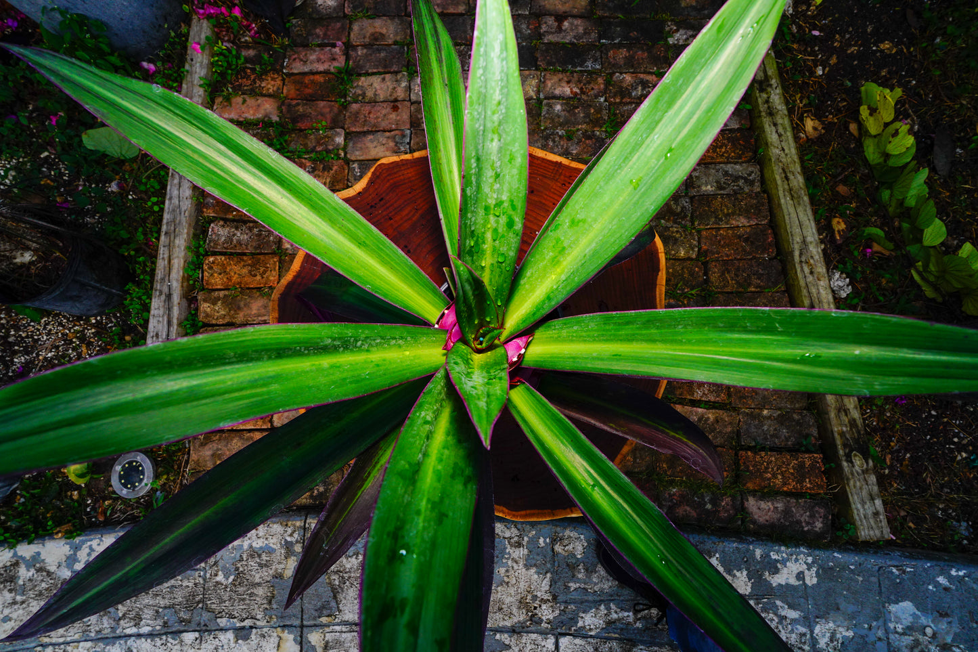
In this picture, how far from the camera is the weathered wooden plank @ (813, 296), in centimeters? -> 142.6 centimeters
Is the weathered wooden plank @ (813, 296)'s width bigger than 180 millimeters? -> no
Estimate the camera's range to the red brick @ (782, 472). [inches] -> 54.2 inches
